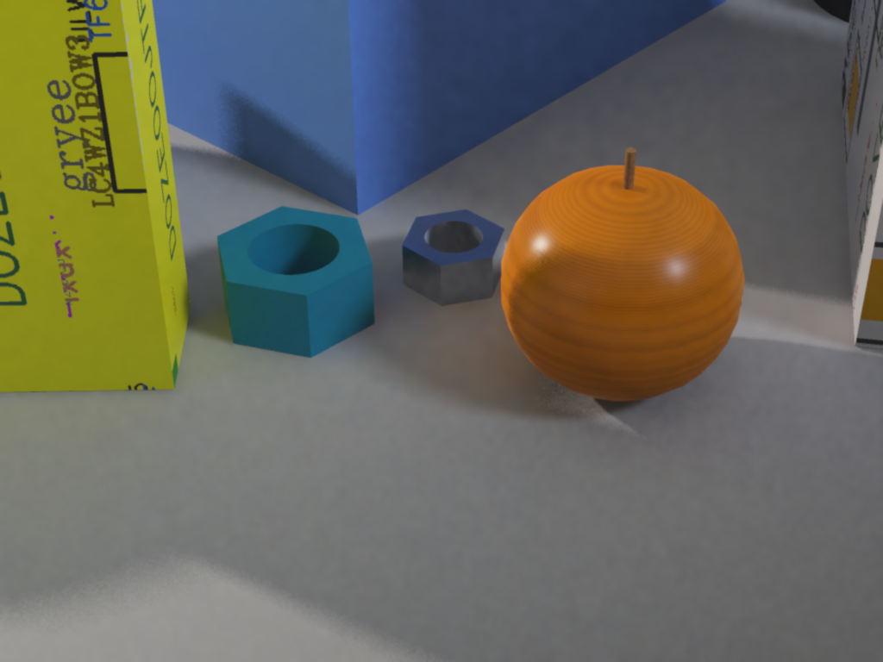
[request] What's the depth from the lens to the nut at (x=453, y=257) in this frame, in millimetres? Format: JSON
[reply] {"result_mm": 424}
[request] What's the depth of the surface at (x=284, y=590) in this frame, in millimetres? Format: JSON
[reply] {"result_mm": 344}
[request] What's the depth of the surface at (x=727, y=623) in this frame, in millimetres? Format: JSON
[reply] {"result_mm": 335}
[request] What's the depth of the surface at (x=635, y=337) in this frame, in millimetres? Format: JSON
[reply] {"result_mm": 363}
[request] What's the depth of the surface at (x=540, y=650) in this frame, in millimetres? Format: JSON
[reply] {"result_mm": 329}
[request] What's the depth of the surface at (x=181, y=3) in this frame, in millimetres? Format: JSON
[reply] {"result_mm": 479}
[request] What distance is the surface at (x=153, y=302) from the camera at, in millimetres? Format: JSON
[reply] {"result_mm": 383}
